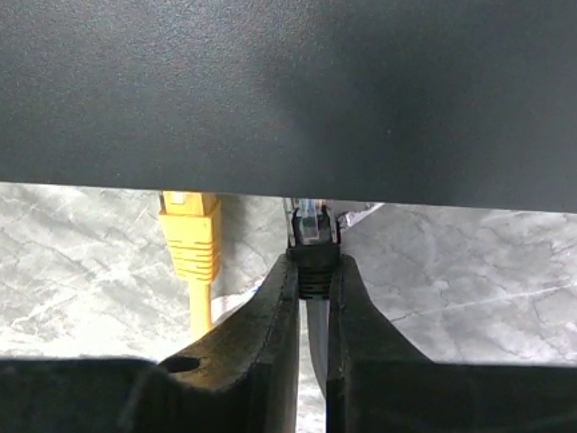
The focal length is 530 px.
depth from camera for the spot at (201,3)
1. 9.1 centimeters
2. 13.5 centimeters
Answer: 1
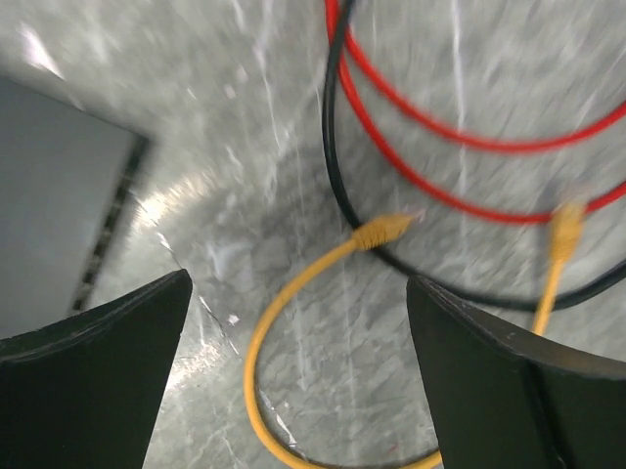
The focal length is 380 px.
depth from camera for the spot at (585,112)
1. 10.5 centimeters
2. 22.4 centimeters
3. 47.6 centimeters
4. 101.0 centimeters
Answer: 2
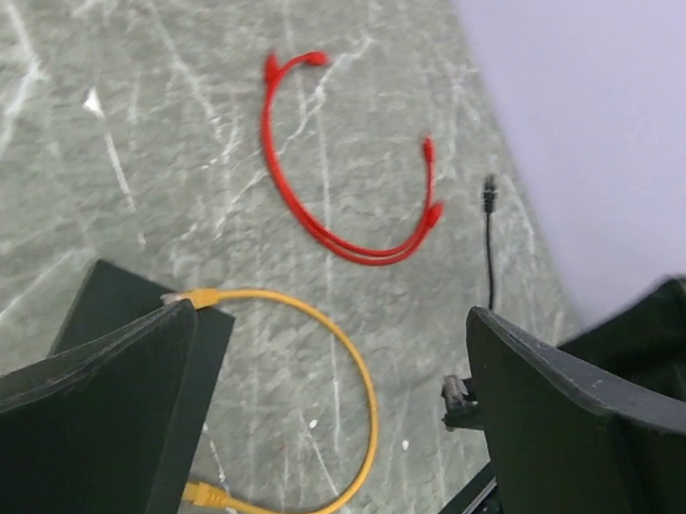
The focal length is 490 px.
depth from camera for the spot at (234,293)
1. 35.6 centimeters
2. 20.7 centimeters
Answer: 1
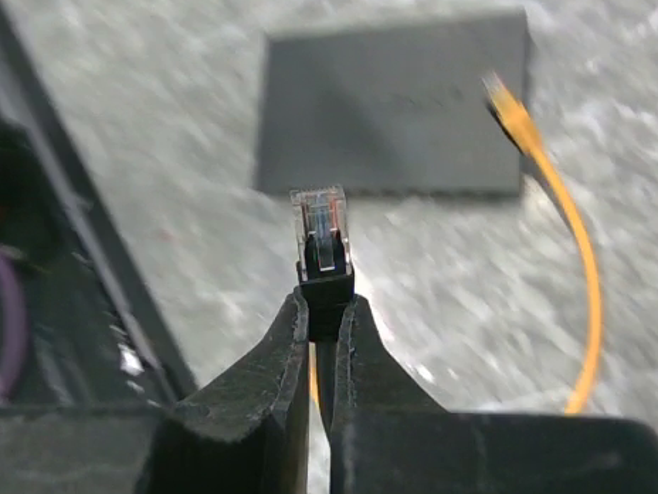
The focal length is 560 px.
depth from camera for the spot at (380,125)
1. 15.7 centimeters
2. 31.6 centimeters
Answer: 2
